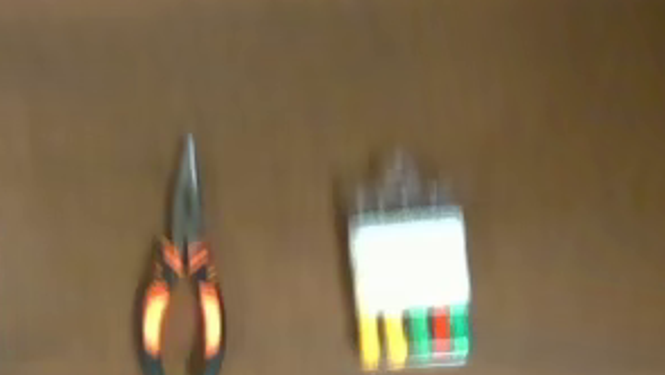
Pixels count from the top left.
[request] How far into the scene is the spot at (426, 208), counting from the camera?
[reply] 49.1 cm
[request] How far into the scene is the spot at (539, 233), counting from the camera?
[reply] 50.7 cm
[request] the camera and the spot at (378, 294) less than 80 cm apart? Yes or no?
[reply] Yes
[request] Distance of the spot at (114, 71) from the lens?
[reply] 50.0 cm
